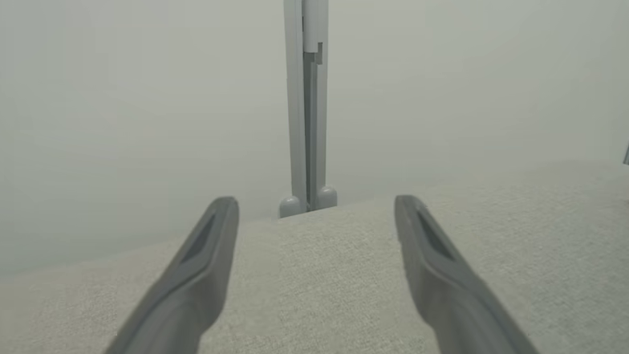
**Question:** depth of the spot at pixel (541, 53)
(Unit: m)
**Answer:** 0.746

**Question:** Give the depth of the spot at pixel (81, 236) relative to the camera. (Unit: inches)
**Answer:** 21.6

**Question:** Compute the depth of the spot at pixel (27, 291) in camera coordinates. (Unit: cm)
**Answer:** 31.0

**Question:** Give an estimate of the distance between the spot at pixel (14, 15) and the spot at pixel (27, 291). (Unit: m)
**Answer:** 0.313

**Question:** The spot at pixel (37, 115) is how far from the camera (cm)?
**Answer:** 47.1

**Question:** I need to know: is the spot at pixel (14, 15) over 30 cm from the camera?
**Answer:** yes

